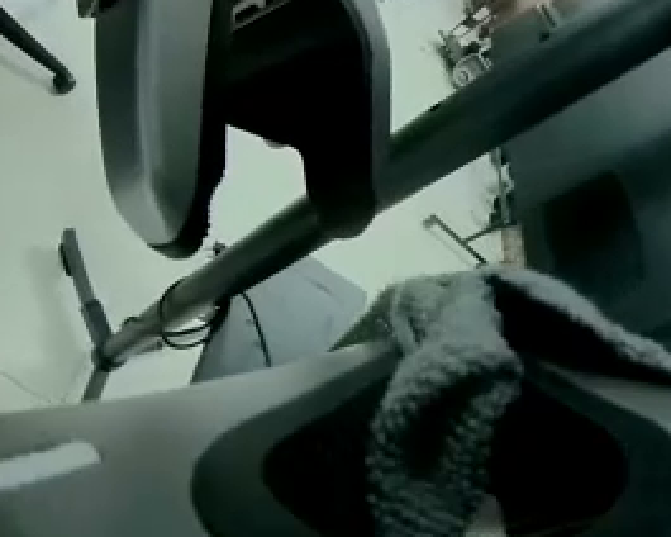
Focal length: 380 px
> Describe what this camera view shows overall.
A fuzzy cloth hangs over the edge of a smooth, pale surface with a dark opening in it. Behind it, a long bar crosses the view diagonally, with a looped cable near its lower end and a gripper part in front of it at the top. The background is a pale floor with some clutter towards the upper right.
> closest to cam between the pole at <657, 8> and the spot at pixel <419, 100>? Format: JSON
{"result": "pole at <657, 8>"}
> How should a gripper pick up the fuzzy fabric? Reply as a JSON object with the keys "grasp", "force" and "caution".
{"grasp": "pinch a raised fold of the fabric", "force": "light but firm enough that it doesn't slip", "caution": "lift slowly in case it snags on the edge beneath it"}
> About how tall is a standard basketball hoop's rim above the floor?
The rim is 10 feet, or about 3.05 metres, above the floor.
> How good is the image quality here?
The picture is soft and a bit blurry, with a greenish-grey tint and very dark shadows.
